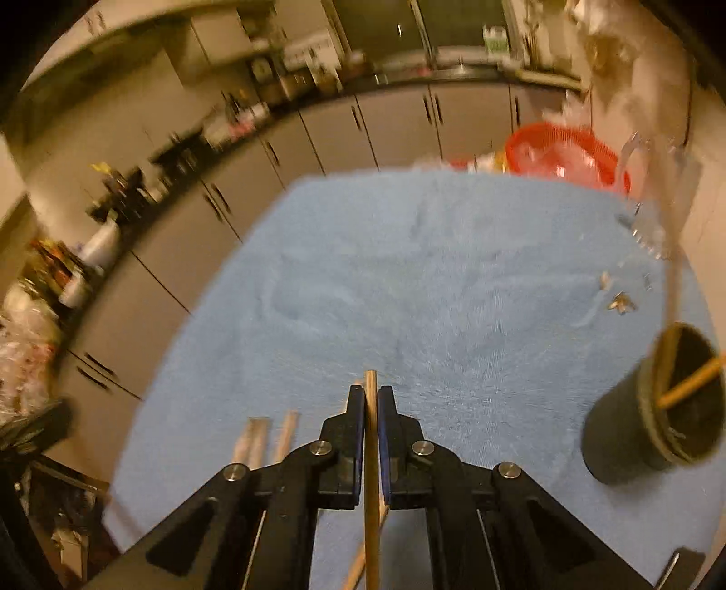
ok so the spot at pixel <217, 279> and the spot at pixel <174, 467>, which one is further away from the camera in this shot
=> the spot at pixel <217, 279>
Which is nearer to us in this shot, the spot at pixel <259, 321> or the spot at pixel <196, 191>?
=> the spot at pixel <259, 321>
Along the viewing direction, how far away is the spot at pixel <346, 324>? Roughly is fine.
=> 26 cm
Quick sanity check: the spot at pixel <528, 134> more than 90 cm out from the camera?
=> no
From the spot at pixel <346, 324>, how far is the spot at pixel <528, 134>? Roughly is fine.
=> 72 cm
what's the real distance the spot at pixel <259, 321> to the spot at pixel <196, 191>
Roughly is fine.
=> 90 cm
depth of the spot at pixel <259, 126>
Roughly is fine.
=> 102 cm
